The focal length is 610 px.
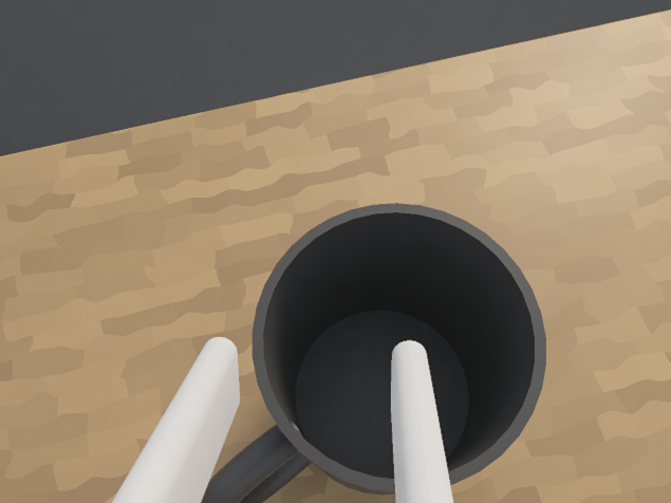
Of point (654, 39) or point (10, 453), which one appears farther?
point (654, 39)

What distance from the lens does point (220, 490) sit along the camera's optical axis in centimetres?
16.4

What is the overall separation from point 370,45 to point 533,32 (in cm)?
37.2

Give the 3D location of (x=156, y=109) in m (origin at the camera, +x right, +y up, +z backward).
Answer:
(-0.387, 0.308, -1.331)

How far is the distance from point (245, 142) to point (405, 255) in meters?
0.134

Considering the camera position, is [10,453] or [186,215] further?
[186,215]

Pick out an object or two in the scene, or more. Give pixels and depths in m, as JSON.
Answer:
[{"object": "mug", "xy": [351, 339], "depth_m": 0.262}]

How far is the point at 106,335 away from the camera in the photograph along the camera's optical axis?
0.886 feet

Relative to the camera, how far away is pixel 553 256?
0.279 metres

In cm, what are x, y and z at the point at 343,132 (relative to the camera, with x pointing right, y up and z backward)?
(0.4, 6.0, -30.6)

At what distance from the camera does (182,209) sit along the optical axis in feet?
0.959

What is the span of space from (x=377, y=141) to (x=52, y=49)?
1345 millimetres

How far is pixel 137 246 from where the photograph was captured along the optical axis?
0.286m

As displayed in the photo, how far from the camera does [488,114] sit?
308 mm

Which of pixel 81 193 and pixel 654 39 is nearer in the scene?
pixel 81 193

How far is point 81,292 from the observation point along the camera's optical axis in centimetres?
27.8

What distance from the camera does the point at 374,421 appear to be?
250 millimetres

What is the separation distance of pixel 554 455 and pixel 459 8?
1.350 metres
